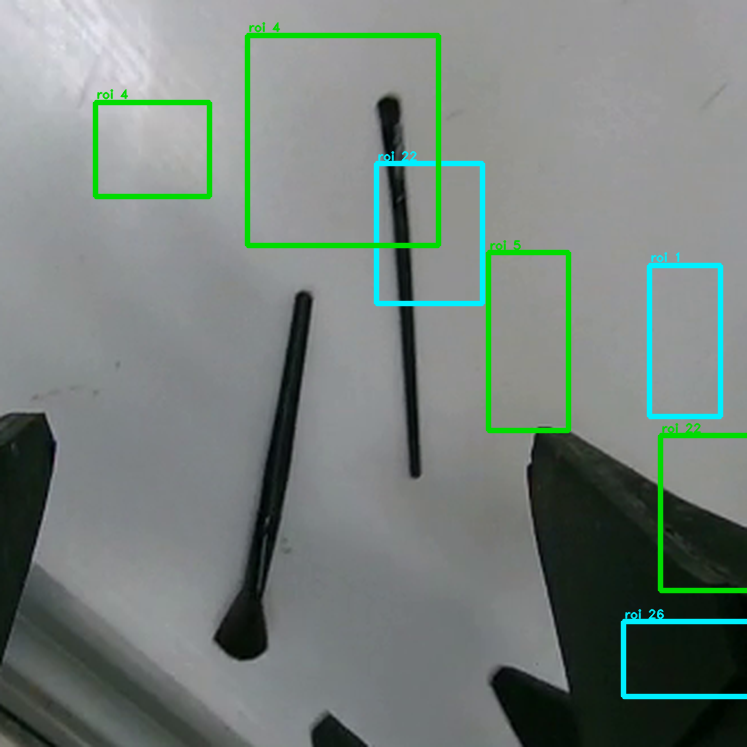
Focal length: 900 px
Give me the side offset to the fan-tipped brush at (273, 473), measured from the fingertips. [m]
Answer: 0.016 metres left
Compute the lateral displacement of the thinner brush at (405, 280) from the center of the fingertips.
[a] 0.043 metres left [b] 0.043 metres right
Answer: b
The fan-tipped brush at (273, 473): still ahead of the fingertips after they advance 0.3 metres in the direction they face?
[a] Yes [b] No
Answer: b
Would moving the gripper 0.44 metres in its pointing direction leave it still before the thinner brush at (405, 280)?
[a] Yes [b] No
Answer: b
